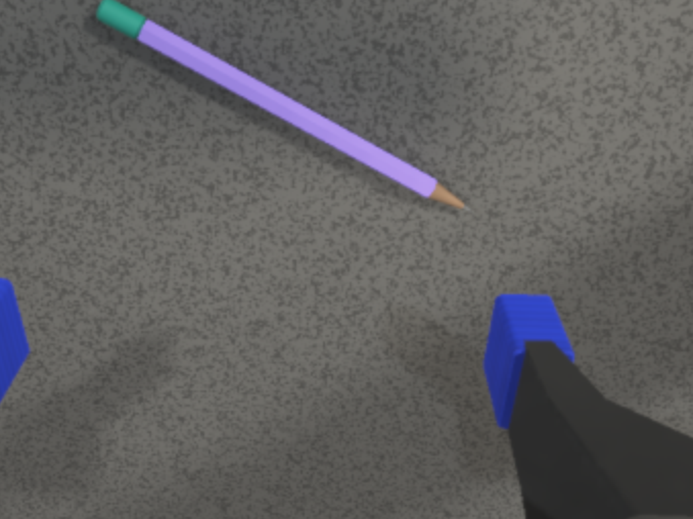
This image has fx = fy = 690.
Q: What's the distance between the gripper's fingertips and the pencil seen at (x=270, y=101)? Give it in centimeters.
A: approximately 9.1cm
